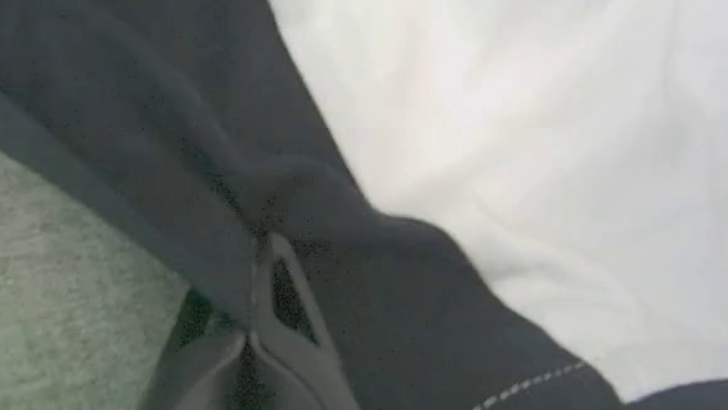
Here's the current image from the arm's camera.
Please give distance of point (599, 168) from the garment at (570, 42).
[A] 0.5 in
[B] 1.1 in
B

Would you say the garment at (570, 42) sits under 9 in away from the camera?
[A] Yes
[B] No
A

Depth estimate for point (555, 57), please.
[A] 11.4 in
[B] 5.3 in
B

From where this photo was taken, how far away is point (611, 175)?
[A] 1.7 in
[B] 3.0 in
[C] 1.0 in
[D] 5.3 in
D

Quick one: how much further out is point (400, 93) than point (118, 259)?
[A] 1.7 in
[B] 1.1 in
B

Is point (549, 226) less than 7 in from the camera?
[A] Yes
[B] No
A

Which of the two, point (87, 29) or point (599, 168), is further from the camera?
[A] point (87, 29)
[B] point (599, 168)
B

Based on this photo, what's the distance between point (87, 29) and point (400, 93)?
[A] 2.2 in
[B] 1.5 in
A

